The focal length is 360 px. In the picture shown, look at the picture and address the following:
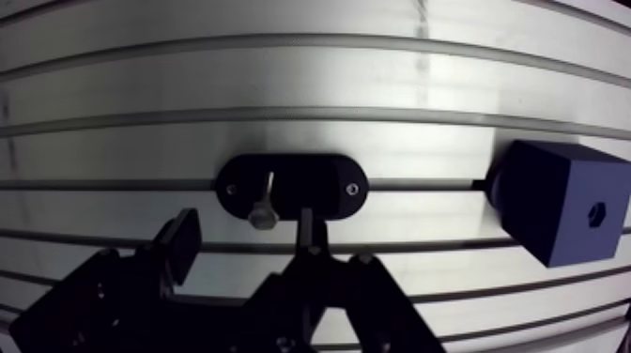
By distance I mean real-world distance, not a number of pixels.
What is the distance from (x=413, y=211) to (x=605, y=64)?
22.4cm

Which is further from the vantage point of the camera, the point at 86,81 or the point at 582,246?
the point at 86,81

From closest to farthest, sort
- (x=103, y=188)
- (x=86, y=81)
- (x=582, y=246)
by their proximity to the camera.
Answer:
1. (x=582, y=246)
2. (x=86, y=81)
3. (x=103, y=188)

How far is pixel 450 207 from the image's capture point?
0.853 feet

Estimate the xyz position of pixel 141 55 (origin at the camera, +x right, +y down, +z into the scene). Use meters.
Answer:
(-0.121, -0.093, 0.224)

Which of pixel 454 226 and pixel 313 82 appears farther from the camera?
pixel 454 226

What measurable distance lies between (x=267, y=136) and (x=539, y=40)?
222 millimetres

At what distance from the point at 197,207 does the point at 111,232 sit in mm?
84

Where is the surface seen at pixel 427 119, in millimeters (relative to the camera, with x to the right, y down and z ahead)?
(83, -48, 246)

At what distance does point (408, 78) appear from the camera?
0.758 ft

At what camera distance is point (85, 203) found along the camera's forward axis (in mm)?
253

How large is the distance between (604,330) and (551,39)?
0.344 metres

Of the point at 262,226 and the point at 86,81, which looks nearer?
the point at 262,226

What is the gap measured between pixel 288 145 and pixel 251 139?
0.026 m

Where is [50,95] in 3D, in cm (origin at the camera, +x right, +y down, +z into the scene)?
(-21.0, -7.3, 22.6)

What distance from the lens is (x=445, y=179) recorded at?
0.854 feet

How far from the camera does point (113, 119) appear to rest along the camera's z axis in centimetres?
24.0

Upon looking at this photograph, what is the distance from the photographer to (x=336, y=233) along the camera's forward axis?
26.3 centimetres

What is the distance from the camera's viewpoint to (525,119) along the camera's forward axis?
0.246 metres

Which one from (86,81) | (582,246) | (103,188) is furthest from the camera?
(103,188)

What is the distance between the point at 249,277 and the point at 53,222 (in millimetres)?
184

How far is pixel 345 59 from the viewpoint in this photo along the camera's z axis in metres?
0.227

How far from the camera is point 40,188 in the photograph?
0.252 m
